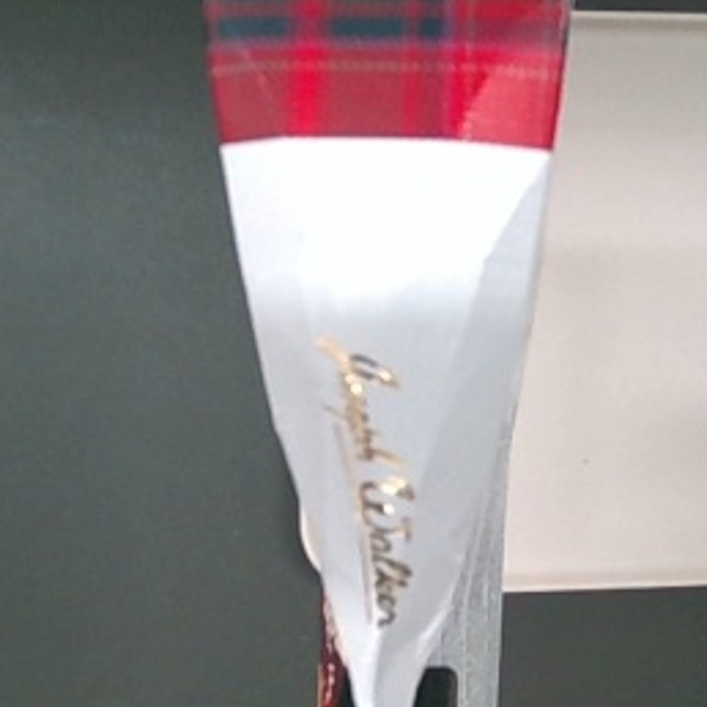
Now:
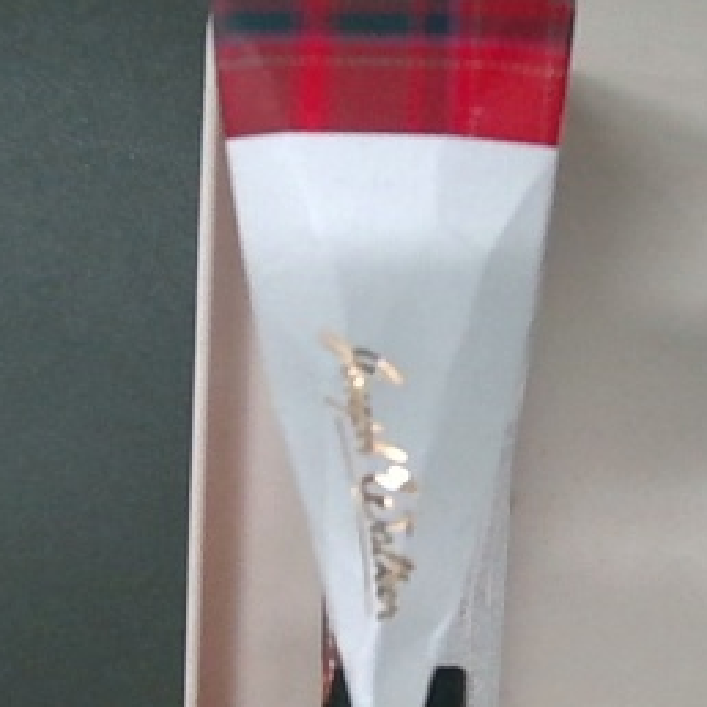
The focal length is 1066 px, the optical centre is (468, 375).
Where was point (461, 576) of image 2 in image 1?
moved
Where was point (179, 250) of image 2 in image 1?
hidden
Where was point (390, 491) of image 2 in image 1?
moved
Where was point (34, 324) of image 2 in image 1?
[207, 232]
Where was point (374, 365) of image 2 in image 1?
moved
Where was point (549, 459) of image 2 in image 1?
hidden
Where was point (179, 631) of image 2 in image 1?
hidden
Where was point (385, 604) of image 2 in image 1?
moved
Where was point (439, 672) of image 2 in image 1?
on the gripper
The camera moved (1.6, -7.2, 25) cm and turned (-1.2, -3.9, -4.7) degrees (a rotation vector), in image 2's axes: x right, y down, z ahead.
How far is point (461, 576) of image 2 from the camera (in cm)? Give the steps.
Match in image 1: it moved, so can't triangulate
Depth by eye: about 12.9 cm
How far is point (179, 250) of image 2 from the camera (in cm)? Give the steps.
Match in image 1: hidden, so can't triangulate
Depth by eye: about 23.1 cm
